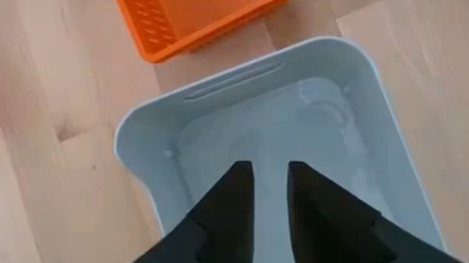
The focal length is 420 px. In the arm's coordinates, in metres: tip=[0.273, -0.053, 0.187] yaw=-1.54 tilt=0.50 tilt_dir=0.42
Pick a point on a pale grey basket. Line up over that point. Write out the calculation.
Pale grey basket: at (275, 138)
Spot straight below the gripper: (307, 166)
Offset right in the image ≈ -0.021 m
Offset up in the image ≈ 0.019 m
Image right, in the arm's axes = (cos(yaw), sin(yaw)) = (cos(-1.54), sin(-1.54)) = (0.031, -1.000)
Image up, in the arm's axes = (-sin(yaw), cos(yaw)) = (1.000, 0.031)
Move = offset right × image right + offset up × image up = -0.021 × (0.031, -1.000) + 0.019 × (1.000, 0.031) = (0.018, 0.022) m
Target = tip + move = (0.273, -0.053) + (0.018, 0.022) = (0.291, -0.031) m
Distance to move = √(0.018² + 0.022²) = 0.028 m
Lined up already (within 0.02 m)? 0.028 ≥ 0.02, so no
